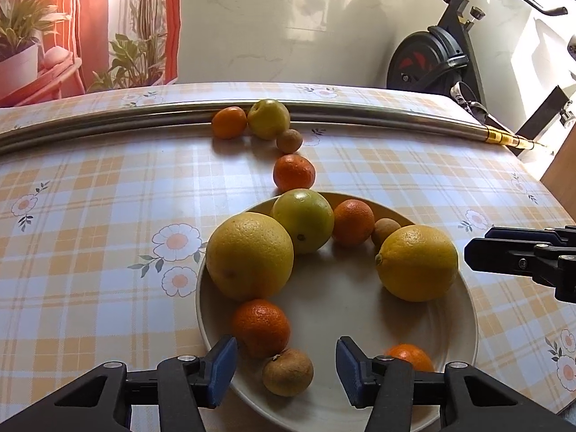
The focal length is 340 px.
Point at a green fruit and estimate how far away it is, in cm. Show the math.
Location: (304, 220)
Edge pixels: (287, 191), (323, 245)
Size in the image = √((323 - 287)² + (245 - 191)²) = 65 px
True size ≈ 4.6 cm
Depth = focal length · true size / size in the image = 340 · 4.6 / 65 = 24.1 cm
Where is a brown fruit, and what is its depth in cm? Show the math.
Location: (288, 371)
Edge pixels: (266, 388), (311, 361)
Size in the image = √((311 - 266)² + (388 - 361)²) = 52 px
True size ≈ 2.9 cm
Depth = focal length · true size / size in the image = 340 · 2.9 / 52 = 19.0 cm
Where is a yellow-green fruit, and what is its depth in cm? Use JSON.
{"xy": [269, 118], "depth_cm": 33.3}
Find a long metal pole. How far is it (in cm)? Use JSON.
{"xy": [110, 119], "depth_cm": 32.4}
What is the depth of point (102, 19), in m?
0.610
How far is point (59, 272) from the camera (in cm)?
21.9
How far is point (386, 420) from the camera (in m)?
0.066
